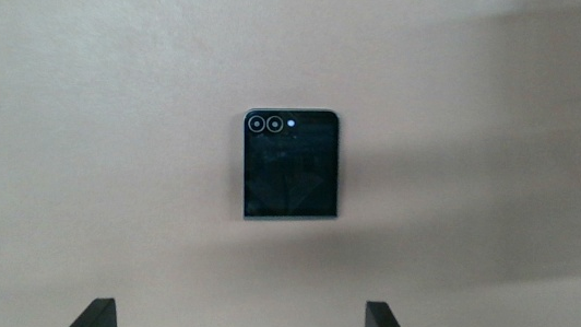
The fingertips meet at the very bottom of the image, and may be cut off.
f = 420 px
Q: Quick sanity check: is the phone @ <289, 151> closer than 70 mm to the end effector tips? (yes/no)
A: No
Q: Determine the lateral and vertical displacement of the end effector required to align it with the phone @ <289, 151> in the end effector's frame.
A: 25 mm right, 47 mm up
